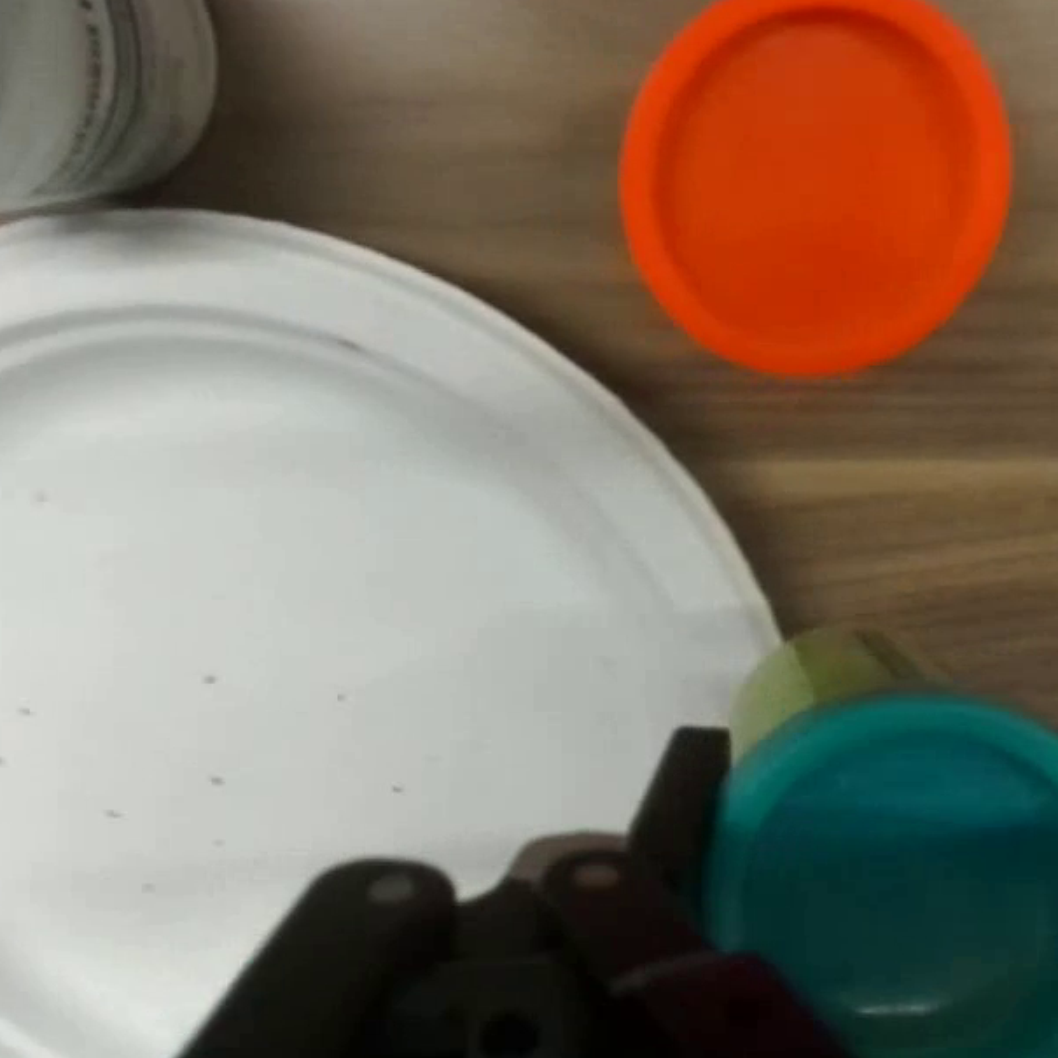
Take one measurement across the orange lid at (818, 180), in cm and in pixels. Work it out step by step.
Physical size ≈ 5.1 cm
Opposite edges: (619, 180), (1011, 180)
Size in the image = 1011 - 619 = 392 px
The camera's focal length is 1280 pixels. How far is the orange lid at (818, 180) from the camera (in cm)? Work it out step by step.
Distance = focal length × physical size / size in the image = 1280 × 5.1 / 392 = 16.7 cm
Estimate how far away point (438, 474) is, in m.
0.240
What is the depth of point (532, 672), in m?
0.257
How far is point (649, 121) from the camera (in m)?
0.168
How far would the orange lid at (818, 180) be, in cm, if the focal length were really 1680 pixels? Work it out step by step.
Distance = focal length × physical size / size in the image = 1680 × 5.1 / 392 = 21.9 cm
